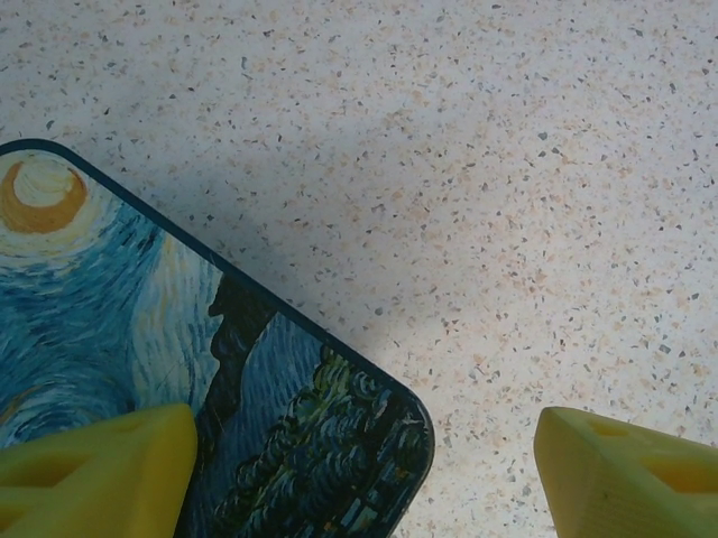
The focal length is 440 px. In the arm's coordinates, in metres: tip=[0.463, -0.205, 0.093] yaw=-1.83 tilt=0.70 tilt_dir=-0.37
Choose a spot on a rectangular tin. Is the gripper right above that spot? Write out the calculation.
Rectangular tin: pixel (113, 315)
Going straight down, the gripper lands at: (362, 425)
Gap right in the image ≈ -0.057 m
Gap up in the image ≈ 0.024 m
Image right, in the arm's axes = (cos(yaw), sin(yaw)) = (cos(-1.83), sin(-1.83)) = (-0.256, -0.967)
Image up, in the arm's axes = (-sin(yaw), cos(yaw)) = (0.967, -0.256)
Move = gap right × image right + gap up × image up = -0.057 × (-0.256, -0.967) + 0.024 × (0.967, -0.256) = (0.038, 0.049) m
New position = tip + move = (0.463, -0.205) + (0.038, 0.049) = (0.501, -0.156) m
Length of the move = √(0.038² + 0.049²) = 0.062 m
Lined up (within 0.02 m)? 0.062 ≥ 0.02, so no
